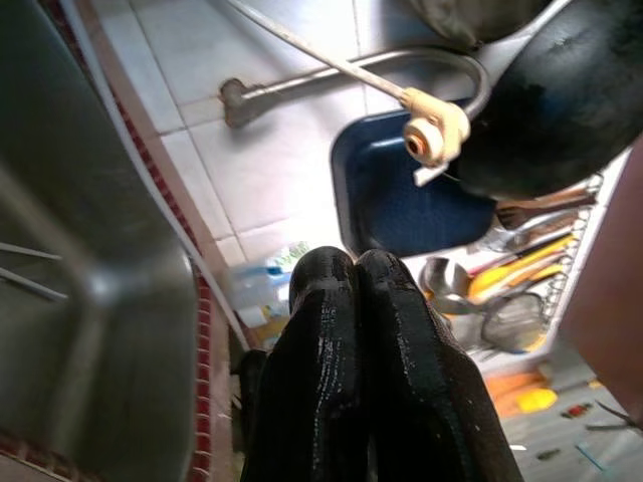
Operator: What is the depth value of the spot at pixel [552, 224], in centimeters?
Robot: It's roughly 73.5 cm from the lens.
Operator: Looking at this photo, what's the depth of the blue basin at [403, 201], in centimeters?
Robot: Around 61.3 cm.
Operator: Given the spot at pixel [243, 222] and the spot at pixel [549, 324], return the one closer to the camera.
Robot: Looks like the spot at pixel [243, 222].
Operator: Compute the depth of the spot at pixel [187, 201] in camera coordinates. Report lengths in centimeters.
Robot: Estimated at 55.2 cm.
Operator: What's the distance from my viewpoint to the spot at pixel [16, 240], in centimeters?
Robot: Roughly 41.5 cm.
Operator: How far is the spot at pixel [187, 201] located from the blue basin at [403, 201], in centimeters?
Robot: ~31.5 cm
Operator: distance camera the spot at pixel [603, 162]
Report lengths in centimeters.
Robot: 46.4 cm, roughly.
